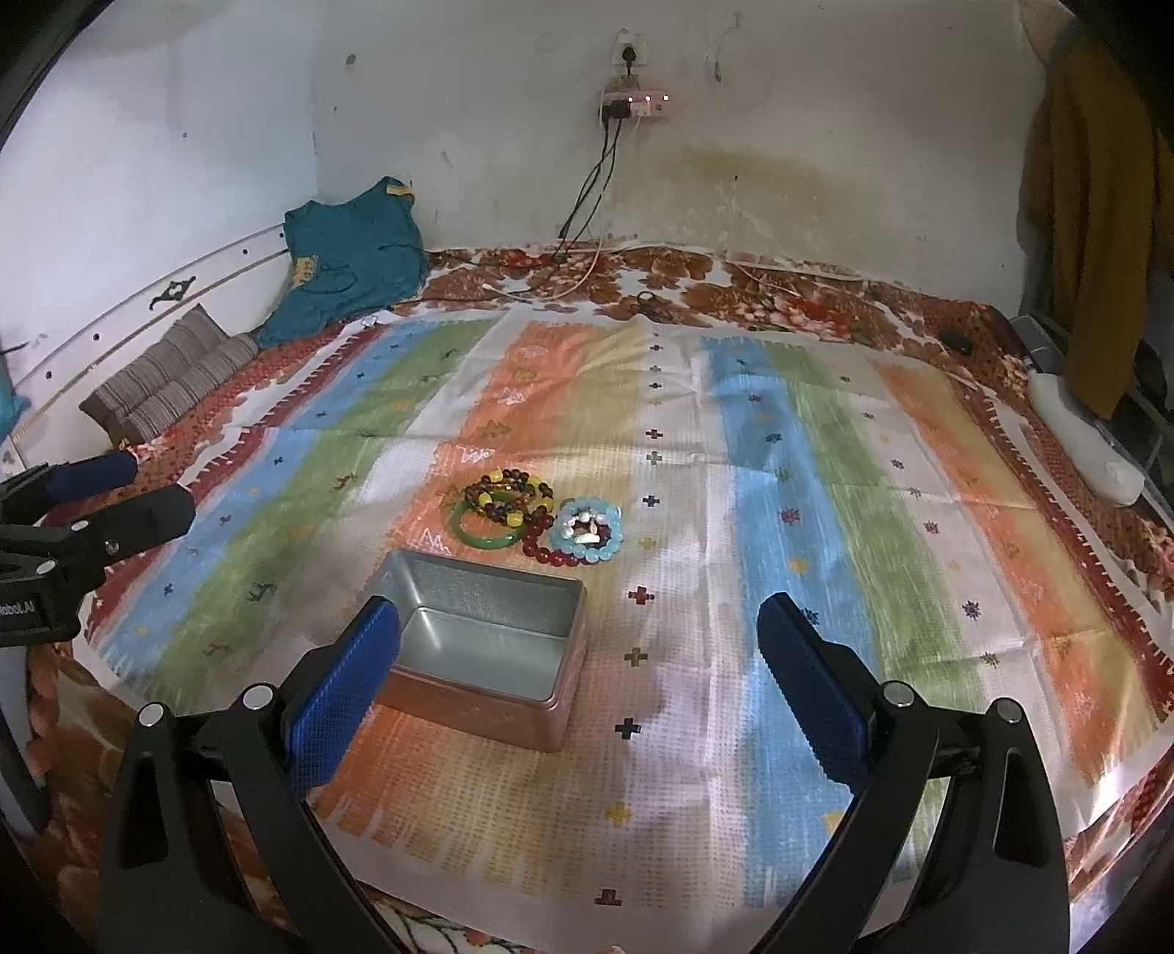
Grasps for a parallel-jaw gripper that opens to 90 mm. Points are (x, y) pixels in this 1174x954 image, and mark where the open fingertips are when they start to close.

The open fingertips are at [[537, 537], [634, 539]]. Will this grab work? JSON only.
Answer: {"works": true}

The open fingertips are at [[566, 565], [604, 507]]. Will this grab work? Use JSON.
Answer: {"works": true}

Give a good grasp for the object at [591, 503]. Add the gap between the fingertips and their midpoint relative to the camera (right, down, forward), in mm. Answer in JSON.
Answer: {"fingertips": [[538, 538], [633, 538]], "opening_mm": 84, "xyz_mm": [0, 50, 390]}

